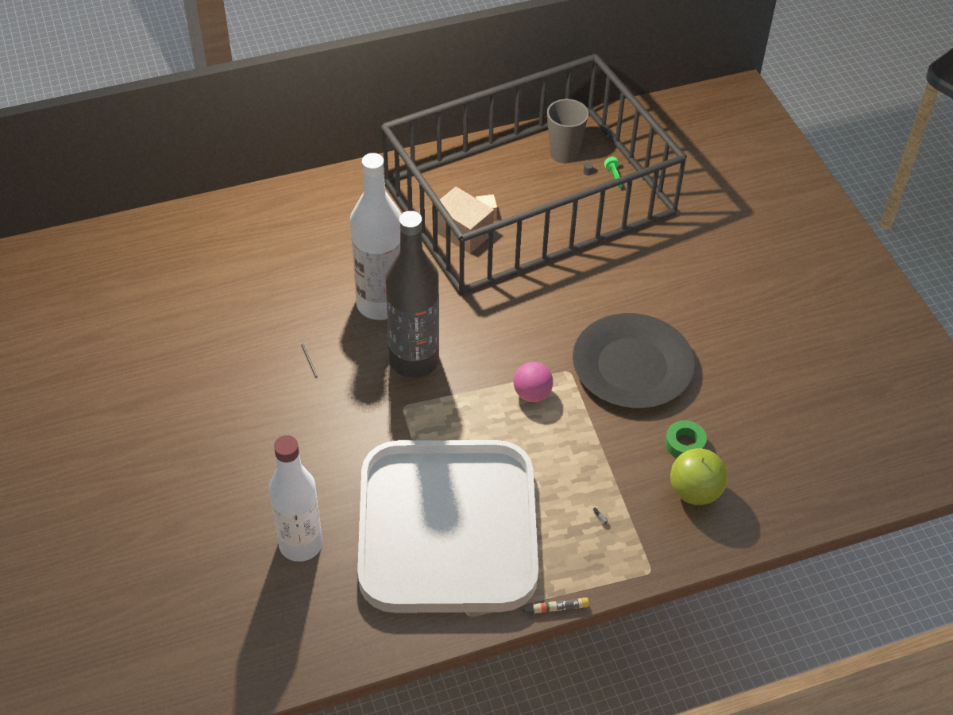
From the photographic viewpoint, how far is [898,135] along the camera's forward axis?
3.556 meters

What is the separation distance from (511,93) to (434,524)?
843 millimetres

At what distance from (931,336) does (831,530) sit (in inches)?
16.32

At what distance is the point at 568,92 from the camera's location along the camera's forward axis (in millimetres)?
2453

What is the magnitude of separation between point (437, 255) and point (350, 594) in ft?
2.037

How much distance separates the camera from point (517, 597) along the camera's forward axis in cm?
188.2

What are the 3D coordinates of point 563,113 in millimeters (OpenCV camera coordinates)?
(148, -417, 2425)

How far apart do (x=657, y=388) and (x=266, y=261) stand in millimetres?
660

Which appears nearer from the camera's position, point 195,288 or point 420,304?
point 420,304

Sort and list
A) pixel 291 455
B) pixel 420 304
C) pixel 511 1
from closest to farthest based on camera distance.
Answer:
1. pixel 291 455
2. pixel 420 304
3. pixel 511 1

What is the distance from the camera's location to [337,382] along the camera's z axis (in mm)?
2136

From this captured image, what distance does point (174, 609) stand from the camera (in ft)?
6.202

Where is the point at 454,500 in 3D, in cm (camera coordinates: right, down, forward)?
(-3.1, 20.1, 200.3)

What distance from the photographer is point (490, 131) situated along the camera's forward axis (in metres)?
2.432

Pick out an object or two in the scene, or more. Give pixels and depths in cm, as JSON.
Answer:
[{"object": "marker", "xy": [557, 605], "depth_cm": 189.0}, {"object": "bolt", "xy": [612, 167], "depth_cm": 241.7}]

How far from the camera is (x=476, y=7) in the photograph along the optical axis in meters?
3.852

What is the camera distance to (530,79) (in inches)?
93.83

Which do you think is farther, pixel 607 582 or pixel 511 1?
pixel 511 1
